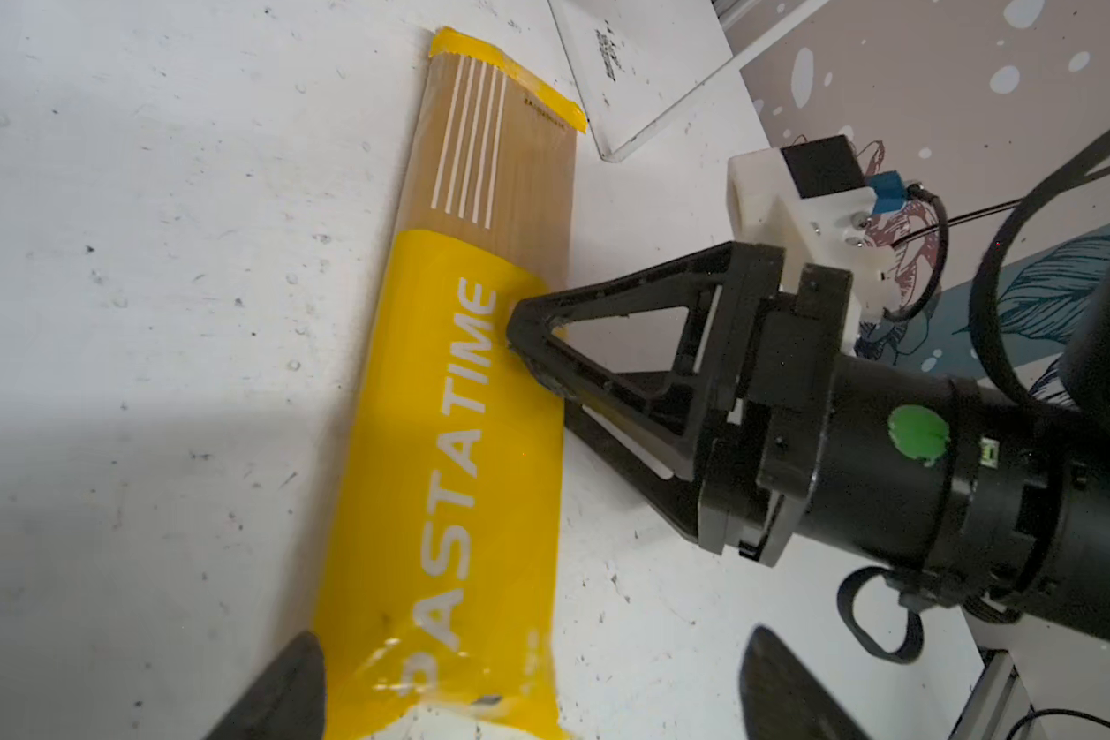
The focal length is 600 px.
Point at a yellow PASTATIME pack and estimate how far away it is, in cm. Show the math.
Position in the image: (441, 549)
Endpoints: (438, 234), (438, 701)
Size in pixels = 701 - 234 = 467 px
True size ~ 14.0 cm
Distance = focal length * true size / size in pixels = 600 * 14.0 / 467 = 18.0 cm
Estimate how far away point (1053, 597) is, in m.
0.152
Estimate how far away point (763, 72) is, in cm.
74.2
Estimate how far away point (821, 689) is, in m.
0.078
